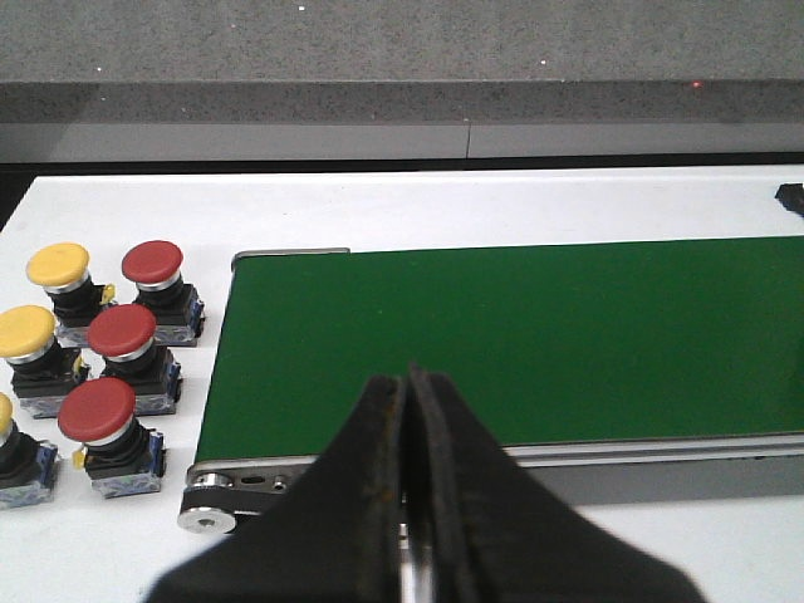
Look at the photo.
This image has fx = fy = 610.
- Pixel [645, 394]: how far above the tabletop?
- About 6.7 cm
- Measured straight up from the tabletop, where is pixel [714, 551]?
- About 0.0 cm
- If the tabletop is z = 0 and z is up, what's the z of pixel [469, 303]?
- About 6.6 cm
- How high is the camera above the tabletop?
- About 35.4 cm
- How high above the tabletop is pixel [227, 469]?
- About 6.7 cm
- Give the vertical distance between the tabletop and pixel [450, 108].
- About 6.8 cm
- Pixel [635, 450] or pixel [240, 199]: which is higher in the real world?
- Pixel [635, 450]
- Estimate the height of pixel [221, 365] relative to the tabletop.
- About 6.6 cm
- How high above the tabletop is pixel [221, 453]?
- About 6.7 cm
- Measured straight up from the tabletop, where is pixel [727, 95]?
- About 7.7 cm
